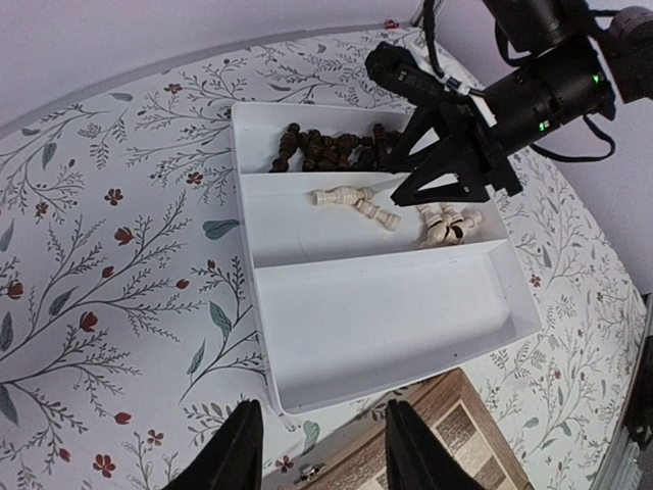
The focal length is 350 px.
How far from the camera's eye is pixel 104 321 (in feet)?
0.71

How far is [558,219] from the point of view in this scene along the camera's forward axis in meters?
0.44

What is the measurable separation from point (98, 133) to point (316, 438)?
332 millimetres

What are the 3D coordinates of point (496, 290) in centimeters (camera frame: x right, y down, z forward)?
(18.4, 5.3, 33.6)

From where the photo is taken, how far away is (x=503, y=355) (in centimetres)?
30.6

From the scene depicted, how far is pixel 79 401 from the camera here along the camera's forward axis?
0.18 meters

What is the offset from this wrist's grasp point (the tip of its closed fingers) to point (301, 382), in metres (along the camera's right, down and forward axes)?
(-0.016, 0.053, 0.148)

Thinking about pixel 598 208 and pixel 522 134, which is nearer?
pixel 522 134

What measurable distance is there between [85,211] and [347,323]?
239 mm

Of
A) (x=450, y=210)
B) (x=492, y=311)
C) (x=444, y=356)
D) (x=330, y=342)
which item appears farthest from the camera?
(x=450, y=210)

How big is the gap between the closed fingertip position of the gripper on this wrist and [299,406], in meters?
0.16

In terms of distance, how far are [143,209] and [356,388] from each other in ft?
0.74

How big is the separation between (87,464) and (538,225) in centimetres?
54.7

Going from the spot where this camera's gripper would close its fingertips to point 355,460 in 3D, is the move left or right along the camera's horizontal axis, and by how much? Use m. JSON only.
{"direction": "right", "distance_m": 0.022}

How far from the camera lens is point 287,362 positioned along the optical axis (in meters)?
0.24

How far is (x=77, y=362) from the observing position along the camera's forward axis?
0.20 m

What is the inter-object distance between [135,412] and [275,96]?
33.5 centimetres

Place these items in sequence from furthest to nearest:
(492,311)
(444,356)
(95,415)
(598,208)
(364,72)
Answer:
(598,208) > (364,72) > (492,311) > (444,356) > (95,415)

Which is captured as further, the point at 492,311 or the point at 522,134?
the point at 492,311

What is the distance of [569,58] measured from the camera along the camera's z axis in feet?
0.61

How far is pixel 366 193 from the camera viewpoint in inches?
12.80

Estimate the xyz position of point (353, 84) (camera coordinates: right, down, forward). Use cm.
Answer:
(3.9, -20.1, 41.7)

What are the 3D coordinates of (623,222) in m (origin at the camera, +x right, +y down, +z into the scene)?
(0.549, -0.033, 0.472)

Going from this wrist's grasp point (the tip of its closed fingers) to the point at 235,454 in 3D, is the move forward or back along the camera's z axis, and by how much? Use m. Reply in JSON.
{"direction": "back", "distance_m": 0.029}

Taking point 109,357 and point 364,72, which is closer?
point 109,357

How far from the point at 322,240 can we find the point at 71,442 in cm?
25.9

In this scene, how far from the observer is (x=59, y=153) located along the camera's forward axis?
0.844 ft
